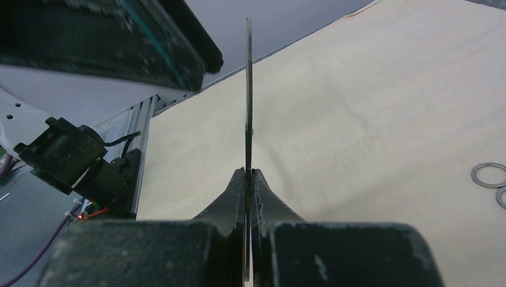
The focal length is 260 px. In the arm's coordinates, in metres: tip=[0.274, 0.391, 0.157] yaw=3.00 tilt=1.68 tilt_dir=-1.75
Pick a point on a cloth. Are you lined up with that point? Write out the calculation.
Cloth: pixel (380, 97)
Spot straight below the gripper: (248, 173)
Error right in the picture: about 0.134 m
Error up in the picture: about 0.198 m
Picture right, in the arm's axes = (cos(yaw), sin(yaw)) = (cos(3.00), sin(3.00)) = (-0.990, 0.141)
Picture up, in the arm's axes = (-sin(yaw), cos(yaw)) = (-0.141, -0.990)
Move = error right * picture right + error up * picture up = 0.134 * (-0.990, 0.141) + 0.198 * (-0.141, -0.990) = (-0.161, -0.177) m
Goal = tip + move = (0.274, 0.391) + (-0.161, -0.177) = (0.113, 0.214) m
Length of the move = sqrt((-0.161)^2 + (-0.177)^2) = 0.239 m
Lined up (within 0.02 m)? 0.239 >= 0.02, so no
